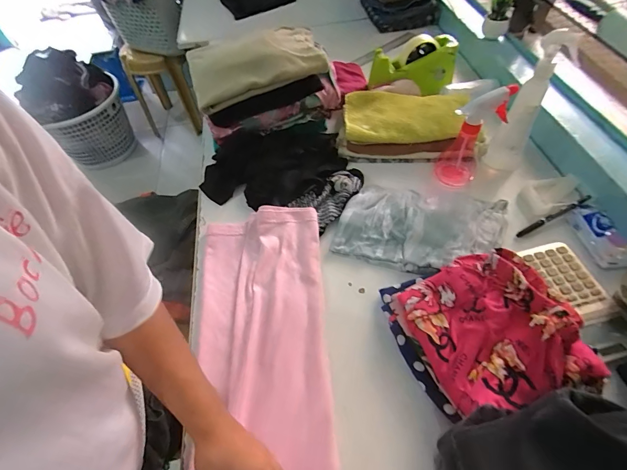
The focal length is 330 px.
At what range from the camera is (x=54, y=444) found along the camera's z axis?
0.697ft

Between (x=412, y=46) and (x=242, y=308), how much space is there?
661mm

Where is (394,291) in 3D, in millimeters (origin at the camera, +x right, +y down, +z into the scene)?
(120, 84, 496)

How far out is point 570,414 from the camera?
271 mm

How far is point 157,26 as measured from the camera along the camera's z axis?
134.3 centimetres

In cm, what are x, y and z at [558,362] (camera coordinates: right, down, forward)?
(26.0, 13.5, 35.5)

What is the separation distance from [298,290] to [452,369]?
0.233 m

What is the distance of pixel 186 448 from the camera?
0.419 m

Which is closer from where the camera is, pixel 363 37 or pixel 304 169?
pixel 304 169

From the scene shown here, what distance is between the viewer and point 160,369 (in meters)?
0.330

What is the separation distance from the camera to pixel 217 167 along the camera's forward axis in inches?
26.55

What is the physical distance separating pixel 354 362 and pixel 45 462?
1.176ft

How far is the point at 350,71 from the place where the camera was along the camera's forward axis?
0.830 metres

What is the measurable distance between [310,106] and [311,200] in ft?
0.674

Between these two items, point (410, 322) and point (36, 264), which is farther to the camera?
point (410, 322)

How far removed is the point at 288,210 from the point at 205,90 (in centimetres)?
30.0

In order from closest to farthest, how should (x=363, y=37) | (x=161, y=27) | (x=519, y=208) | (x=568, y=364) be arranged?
(x=568, y=364)
(x=519, y=208)
(x=363, y=37)
(x=161, y=27)

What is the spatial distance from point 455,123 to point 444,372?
476mm

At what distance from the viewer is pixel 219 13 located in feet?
3.817

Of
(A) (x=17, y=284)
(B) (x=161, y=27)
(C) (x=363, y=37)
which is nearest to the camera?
(A) (x=17, y=284)

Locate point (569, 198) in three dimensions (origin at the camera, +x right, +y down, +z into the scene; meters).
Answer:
(0.457, -0.066, 0.598)

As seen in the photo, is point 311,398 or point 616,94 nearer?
point 311,398

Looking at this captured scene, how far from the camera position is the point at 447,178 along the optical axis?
640 millimetres
